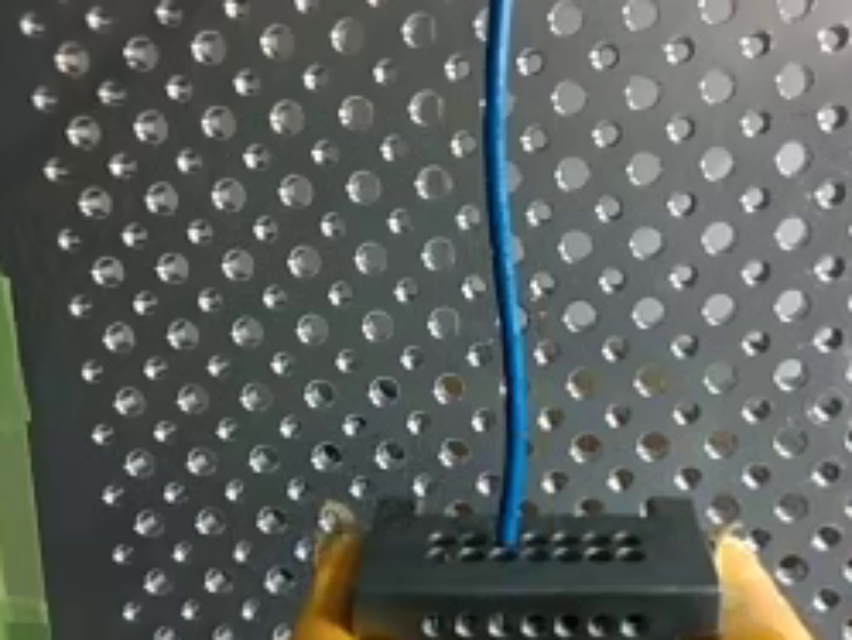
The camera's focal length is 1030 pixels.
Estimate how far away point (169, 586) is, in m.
0.335
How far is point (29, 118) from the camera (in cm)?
29.8
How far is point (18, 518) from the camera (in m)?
0.333
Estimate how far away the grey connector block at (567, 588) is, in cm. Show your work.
Physical span ≈ 4.1 cm
Endpoints: (354, 588), (716, 588)
Span in the image = 716 − 354 = 362 px
Distance from the camera = focal length × physical span / span in the image = 1030 × 4.1 / 362 = 11.7 cm
